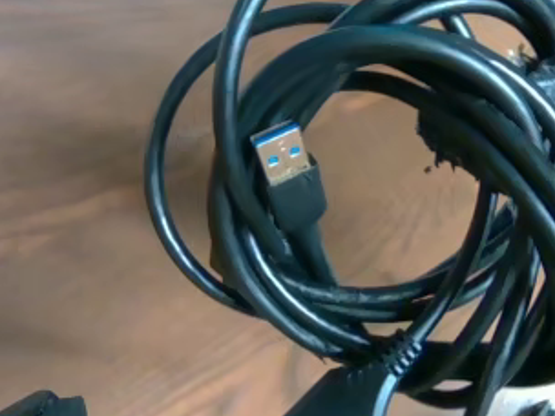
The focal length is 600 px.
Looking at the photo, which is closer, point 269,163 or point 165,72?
point 269,163

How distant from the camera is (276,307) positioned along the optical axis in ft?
0.52

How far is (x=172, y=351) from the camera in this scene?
1.544 ft

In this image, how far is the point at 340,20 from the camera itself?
5.44 inches

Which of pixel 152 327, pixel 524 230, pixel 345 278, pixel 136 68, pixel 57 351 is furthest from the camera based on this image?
pixel 136 68

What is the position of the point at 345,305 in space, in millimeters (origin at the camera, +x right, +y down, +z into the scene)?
(19, 27, 164)

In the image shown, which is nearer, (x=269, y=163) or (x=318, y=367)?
(x=269, y=163)

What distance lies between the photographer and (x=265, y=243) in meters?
0.15

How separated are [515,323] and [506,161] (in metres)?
0.04

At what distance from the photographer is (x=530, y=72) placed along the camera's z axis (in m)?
0.15

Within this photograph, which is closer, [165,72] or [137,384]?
[137,384]

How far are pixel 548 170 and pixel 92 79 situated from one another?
1.746ft

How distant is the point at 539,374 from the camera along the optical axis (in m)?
0.15

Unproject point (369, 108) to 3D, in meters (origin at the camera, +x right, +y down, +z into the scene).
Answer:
(0.121, -0.129, 0.761)

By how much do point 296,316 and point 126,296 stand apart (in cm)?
34.7

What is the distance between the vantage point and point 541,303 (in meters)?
0.14

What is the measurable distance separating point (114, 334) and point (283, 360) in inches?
5.51

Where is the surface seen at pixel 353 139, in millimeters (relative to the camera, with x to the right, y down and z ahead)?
(93, -82, 710)

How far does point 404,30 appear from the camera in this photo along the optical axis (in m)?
0.13

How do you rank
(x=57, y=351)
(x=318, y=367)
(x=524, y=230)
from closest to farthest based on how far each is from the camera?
(x=524, y=230)
(x=57, y=351)
(x=318, y=367)

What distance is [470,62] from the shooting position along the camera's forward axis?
126mm

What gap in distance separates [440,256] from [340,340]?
1.734ft

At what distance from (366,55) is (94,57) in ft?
1.73
